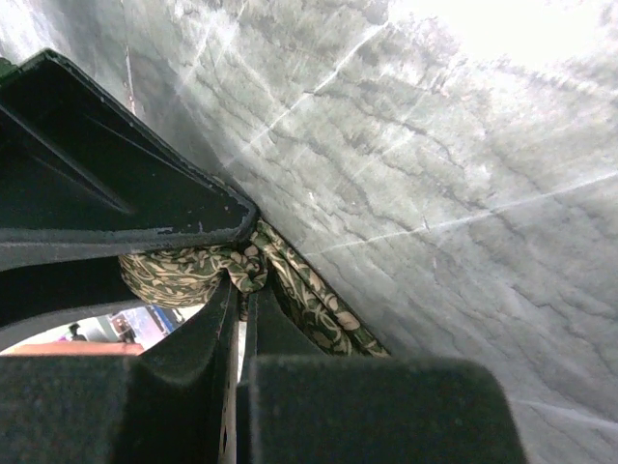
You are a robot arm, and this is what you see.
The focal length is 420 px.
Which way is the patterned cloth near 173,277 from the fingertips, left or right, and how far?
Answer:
2.5cm to the left
